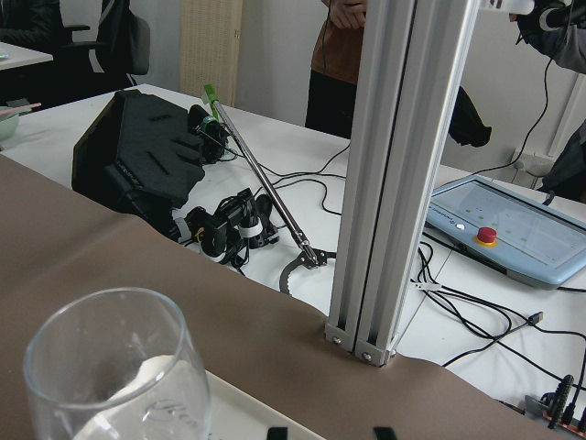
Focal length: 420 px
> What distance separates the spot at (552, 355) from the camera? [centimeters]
56.4 cm from the camera.
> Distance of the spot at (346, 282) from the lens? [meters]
Somewhere near 0.385 m.
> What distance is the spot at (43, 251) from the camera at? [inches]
The camera is 21.0 in from the spot at (43, 251).
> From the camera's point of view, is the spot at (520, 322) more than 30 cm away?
yep
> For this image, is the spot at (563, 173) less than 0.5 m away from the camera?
nope
